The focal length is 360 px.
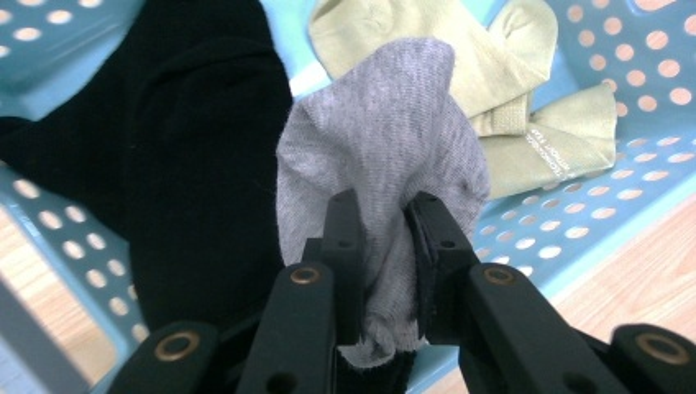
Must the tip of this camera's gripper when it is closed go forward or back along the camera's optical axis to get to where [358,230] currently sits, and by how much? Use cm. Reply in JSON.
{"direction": "back", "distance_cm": 2.8}

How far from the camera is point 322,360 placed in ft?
0.168

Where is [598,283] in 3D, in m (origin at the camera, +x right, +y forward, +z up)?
(0.166, 0.235, -0.057)

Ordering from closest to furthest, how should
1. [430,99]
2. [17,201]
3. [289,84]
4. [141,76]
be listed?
[430,99] < [17,201] < [141,76] < [289,84]

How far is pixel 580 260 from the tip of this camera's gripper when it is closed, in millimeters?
85

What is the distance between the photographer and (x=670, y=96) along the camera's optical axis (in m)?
0.176

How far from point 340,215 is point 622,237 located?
0.120 m

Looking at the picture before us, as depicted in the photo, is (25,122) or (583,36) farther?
(583,36)

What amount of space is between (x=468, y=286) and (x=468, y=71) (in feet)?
0.507

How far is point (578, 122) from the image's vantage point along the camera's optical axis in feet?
0.647

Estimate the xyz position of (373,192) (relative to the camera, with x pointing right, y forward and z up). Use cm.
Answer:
(0.6, 9.2, 0.1)

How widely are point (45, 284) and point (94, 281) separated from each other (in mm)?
63

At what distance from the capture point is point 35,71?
16.8cm

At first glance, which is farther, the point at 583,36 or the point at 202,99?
the point at 583,36

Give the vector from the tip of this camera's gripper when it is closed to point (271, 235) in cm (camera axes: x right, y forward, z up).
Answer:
(-5.1, 7.8, -1.3)

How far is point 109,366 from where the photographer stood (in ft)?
0.622

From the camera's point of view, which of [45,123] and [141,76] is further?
[141,76]

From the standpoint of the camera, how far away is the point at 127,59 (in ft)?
0.547

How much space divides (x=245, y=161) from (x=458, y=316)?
0.441ft

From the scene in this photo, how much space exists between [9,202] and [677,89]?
0.295m

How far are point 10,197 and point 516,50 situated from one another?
24.2cm

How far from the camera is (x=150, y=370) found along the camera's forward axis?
51 millimetres

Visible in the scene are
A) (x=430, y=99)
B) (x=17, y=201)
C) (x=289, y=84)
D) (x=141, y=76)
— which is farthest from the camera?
(x=289, y=84)

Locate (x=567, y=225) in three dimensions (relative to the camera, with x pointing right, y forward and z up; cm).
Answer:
(9.8, 15.8, -1.3)

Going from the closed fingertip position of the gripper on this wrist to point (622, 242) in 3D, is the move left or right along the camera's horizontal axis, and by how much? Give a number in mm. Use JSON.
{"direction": "right", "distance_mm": 99}

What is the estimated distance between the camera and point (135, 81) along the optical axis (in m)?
0.166

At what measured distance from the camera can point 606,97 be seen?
19.6 cm
